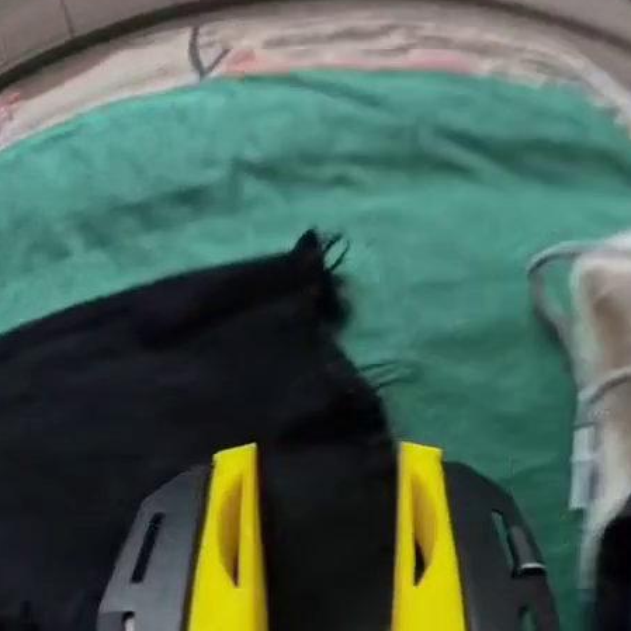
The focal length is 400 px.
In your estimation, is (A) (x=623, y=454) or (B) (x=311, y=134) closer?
(A) (x=623, y=454)

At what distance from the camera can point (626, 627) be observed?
0.125 m

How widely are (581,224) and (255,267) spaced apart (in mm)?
291

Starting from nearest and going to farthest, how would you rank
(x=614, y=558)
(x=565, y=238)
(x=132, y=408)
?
1. (x=614, y=558)
2. (x=132, y=408)
3. (x=565, y=238)

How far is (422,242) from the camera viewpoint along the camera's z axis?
0.993ft

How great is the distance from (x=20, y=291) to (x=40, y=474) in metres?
0.166

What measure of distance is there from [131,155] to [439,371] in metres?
0.335

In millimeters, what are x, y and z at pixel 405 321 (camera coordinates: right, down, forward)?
(58, 2, 264)

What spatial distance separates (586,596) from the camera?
0.514ft

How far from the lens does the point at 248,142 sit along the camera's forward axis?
0.361 meters

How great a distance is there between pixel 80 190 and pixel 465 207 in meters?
0.334

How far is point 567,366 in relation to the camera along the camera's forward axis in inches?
9.84

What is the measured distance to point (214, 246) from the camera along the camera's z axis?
11.90 inches

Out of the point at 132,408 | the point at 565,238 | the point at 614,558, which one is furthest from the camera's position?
the point at 565,238

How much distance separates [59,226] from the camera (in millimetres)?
326

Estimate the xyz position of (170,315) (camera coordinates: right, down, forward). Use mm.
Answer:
(-96, -4, 264)

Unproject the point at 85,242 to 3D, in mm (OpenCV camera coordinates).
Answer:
(-188, -73, 315)

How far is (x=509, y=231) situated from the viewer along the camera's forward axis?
1.033 feet

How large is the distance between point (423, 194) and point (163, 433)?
10.58 inches

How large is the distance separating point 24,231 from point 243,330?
25.4 cm

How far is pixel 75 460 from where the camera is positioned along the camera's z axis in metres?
0.212

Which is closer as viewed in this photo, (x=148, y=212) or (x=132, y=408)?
(x=132, y=408)
